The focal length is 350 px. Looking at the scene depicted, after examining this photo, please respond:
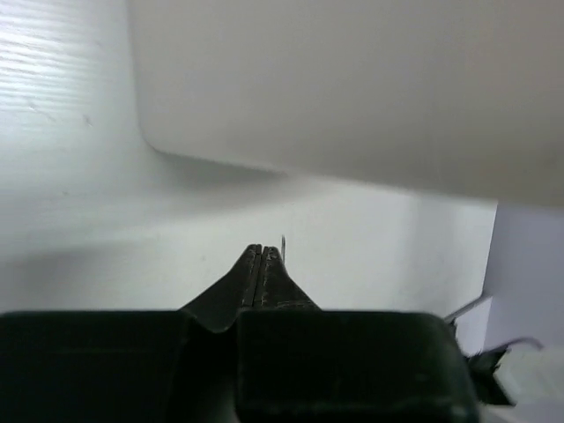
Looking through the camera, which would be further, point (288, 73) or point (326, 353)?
point (288, 73)

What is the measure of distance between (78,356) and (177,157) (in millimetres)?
266

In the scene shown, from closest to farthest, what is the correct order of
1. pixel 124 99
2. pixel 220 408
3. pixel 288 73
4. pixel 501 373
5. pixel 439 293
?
pixel 220 408 < pixel 288 73 < pixel 124 99 < pixel 501 373 < pixel 439 293

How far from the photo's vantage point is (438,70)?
0.087 metres

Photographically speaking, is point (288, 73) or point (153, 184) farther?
point (153, 184)

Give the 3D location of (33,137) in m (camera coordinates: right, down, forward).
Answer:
(-0.156, -0.050, 0.221)

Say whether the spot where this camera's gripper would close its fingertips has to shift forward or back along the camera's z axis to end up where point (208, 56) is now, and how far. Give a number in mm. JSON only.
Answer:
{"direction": "forward", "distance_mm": 21}

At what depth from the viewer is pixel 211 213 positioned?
31.3 centimetres

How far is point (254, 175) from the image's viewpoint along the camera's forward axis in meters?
0.333

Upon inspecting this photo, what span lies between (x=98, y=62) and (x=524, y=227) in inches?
33.43

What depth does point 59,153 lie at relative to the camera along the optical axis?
9.12 inches

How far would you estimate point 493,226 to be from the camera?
2.588 ft

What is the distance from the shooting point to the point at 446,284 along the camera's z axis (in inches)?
25.75

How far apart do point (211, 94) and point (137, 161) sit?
0.116 metres

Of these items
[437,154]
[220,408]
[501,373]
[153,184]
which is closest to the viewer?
[220,408]

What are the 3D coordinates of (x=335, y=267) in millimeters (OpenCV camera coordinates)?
(76, 66, 436)

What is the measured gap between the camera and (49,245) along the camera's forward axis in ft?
0.782

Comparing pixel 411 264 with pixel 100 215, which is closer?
pixel 100 215

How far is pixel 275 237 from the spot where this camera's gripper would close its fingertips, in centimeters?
21.6

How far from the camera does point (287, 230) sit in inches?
14.71

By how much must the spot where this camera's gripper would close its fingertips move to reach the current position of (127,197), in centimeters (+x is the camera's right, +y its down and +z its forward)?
(-10.8, -3.0, 11.5)

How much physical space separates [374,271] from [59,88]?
424 millimetres

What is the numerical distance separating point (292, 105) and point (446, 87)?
59mm

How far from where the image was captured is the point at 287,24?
0.124 metres

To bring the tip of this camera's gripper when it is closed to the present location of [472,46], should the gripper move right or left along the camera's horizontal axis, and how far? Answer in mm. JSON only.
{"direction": "right", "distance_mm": 51}

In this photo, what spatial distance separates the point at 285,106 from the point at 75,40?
7.05 inches

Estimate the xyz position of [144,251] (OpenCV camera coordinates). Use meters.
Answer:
(-0.106, 0.030, 0.281)
